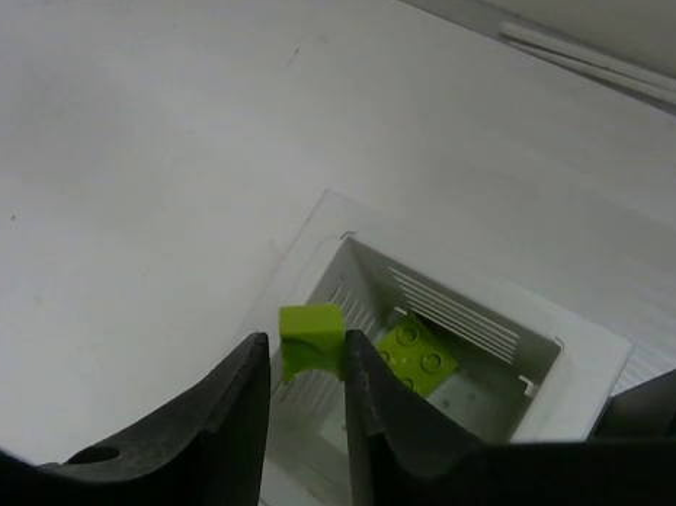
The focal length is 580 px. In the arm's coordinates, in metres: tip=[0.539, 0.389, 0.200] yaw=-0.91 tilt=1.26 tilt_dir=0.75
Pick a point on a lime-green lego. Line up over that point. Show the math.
Lime-green lego: at (413, 352)
Where the gripper would land: (307, 343)
Offset right in the picture ≈ 0.015 m
Offset up in the picture ≈ 0.024 m
Picture right, in the arm's axes = (cos(yaw), sin(yaw)) = (cos(-0.91), sin(-0.91)) = (0.614, -0.790)
Picture up, in the arm's axes = (-sin(yaw), cos(yaw)) = (0.790, 0.614)
Move = offset right × picture right + offset up × picture up = 0.015 × (0.614, -0.790) + 0.024 × (0.790, 0.614) = (0.028, 0.003) m
New position = tip + move = (0.539, 0.389) + (0.028, 0.003) = (0.567, 0.392) m
Length of the move = √(0.028² + 0.003²) = 0.028 m
Lined up before moving (within 0.02 m)? 0.028 ≥ 0.02, so no
